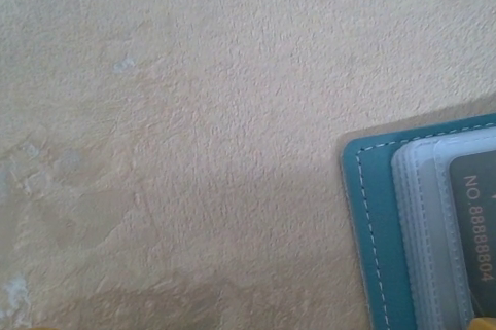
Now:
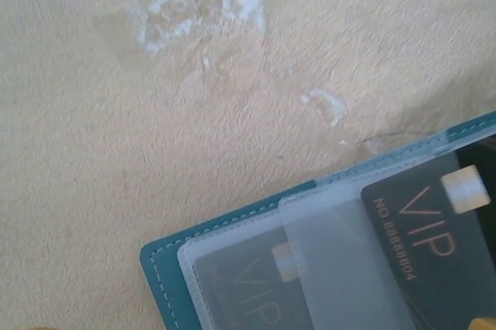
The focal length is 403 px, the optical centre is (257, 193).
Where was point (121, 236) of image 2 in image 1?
[335, 133]
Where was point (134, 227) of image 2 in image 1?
[352, 125]
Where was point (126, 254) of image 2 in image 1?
[336, 155]
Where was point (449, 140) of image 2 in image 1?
out of view
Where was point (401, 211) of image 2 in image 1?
out of view
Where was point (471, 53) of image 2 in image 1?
out of view
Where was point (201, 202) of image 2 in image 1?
[435, 110]
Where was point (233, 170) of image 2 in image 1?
[477, 81]
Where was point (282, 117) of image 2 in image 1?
out of view
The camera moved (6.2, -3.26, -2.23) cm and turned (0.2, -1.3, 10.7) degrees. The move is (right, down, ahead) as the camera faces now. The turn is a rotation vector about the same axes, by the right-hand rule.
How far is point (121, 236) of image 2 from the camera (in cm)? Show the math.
Match in image 1: (335, 133)
Lens distortion: small
With the camera's turn undone = (335, 133) rotated by (-0.2, 1.3, -10.7) degrees = (332, 120)
Parallax in x = 332 - 121 = 211 px
Pixels from centre = 332 - 257 = 75 px
Depth = (focal length × move right - pixels from centre × move ahead) / parallax = (403 × 6.2 - 75 × (-2.23)) / 211 = (2498.6 - (-167.25)) / 211 = 2665.85 / 211 = 12.6 cm
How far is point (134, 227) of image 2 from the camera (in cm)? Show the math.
Match in image 1: (352, 125)
Lens distortion: small
With the camera's turn undone = (352, 125) rotated by (-0.2, 1.3, -10.7) degrees = (347, 109)
Parallax in x = 347 - 134 = 213 px
Pixels from centre = 347 - 257 = 90 px
Depth = (focal length × move right - pixels from centre × move ahead) / parallax = (403 × 6.2 - 90 × (-2.23)) / 213 = (2498.6 - (-200.7)) / 213 = 2699.3 / 213 = 12.7 cm
